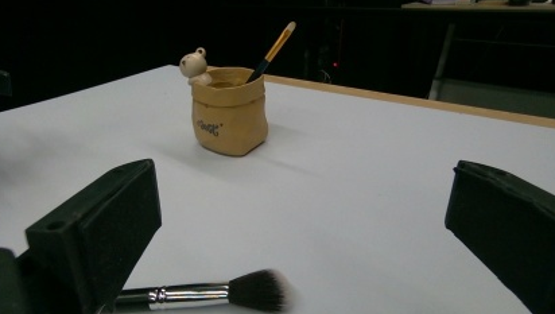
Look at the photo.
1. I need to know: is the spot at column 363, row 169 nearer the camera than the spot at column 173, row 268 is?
no
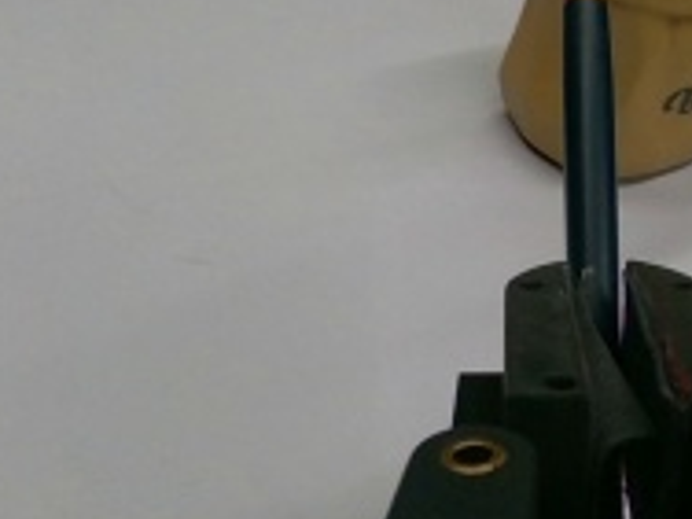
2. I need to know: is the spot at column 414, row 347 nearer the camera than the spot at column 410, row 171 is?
yes
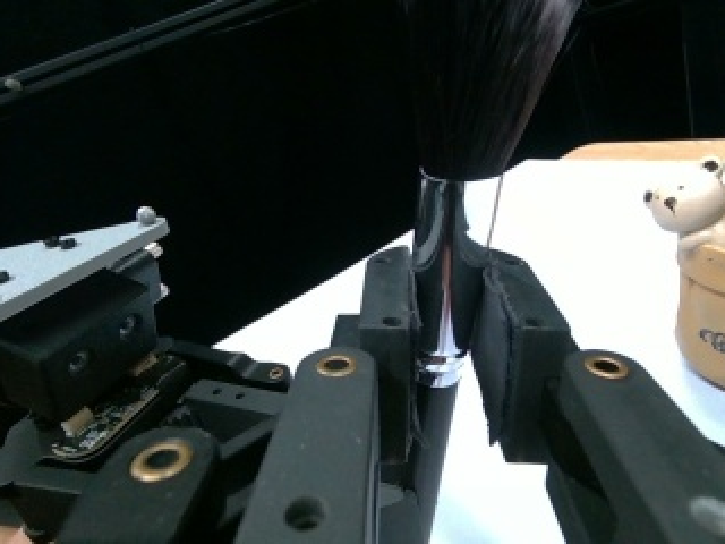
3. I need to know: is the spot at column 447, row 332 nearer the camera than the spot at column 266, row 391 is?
yes
